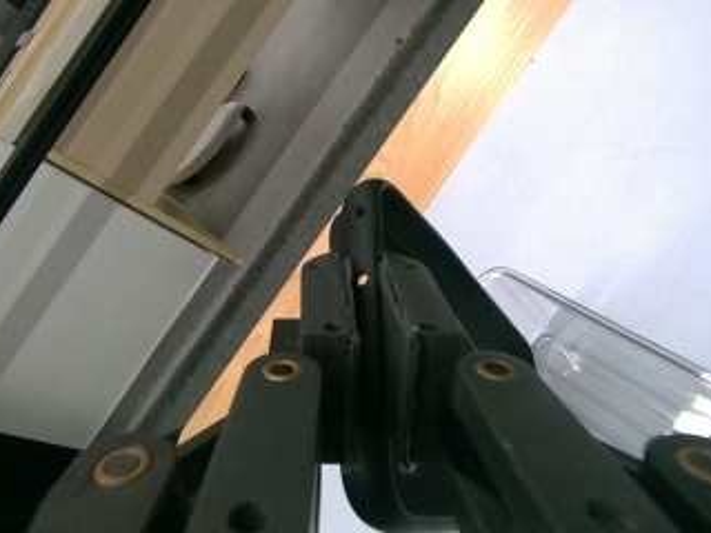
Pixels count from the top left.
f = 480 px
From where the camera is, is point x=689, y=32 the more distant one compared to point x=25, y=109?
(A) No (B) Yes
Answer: A
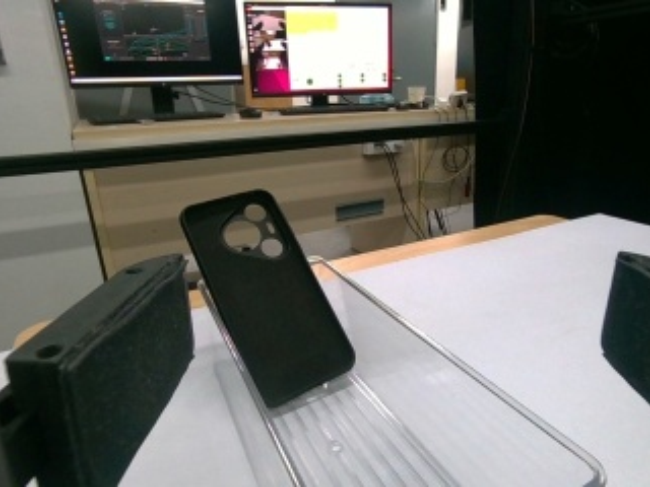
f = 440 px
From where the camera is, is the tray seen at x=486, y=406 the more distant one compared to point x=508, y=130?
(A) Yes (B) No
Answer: B
